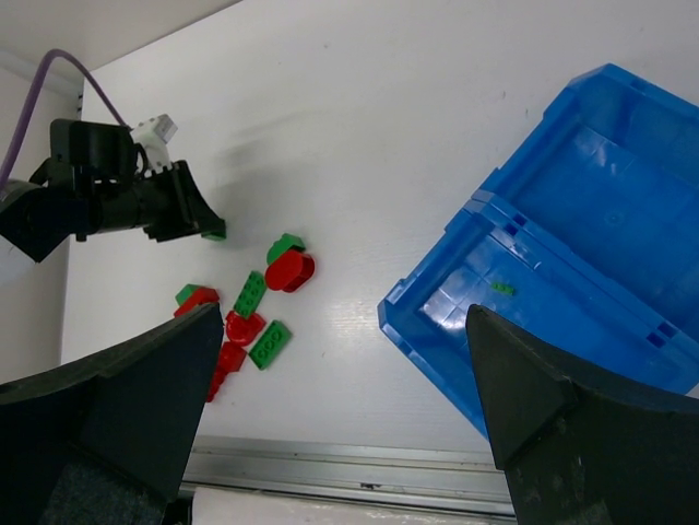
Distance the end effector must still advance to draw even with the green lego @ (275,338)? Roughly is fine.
Counting only the direction the gripper points, the green lego @ (275,338) is ahead of the jaw tips by 21 centimetres.
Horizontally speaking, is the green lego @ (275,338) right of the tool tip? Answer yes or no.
No.
